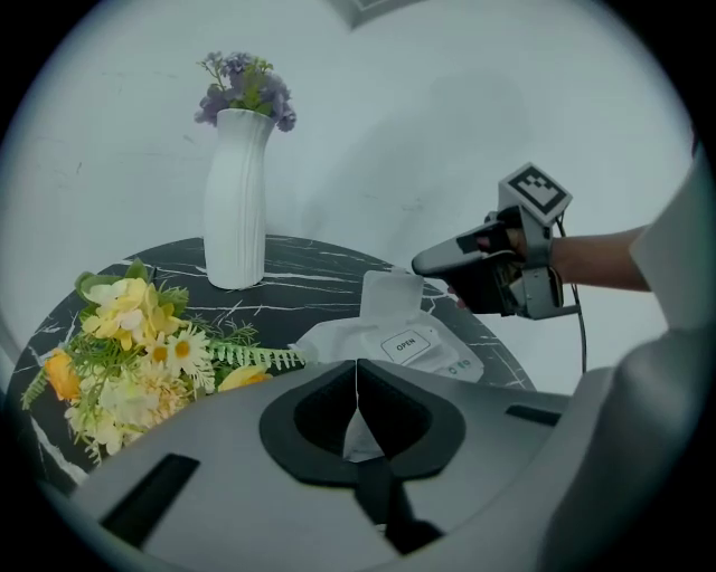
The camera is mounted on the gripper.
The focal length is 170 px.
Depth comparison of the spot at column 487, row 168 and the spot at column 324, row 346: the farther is the spot at column 487, row 168.
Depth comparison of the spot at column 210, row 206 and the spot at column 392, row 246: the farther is the spot at column 392, row 246.
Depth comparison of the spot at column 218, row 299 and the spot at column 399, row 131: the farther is the spot at column 399, row 131.
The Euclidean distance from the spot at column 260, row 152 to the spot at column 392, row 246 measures 40.7 centimeters.
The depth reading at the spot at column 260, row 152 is 17.1 centimeters.
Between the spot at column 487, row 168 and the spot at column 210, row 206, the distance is 57.3 centimeters.
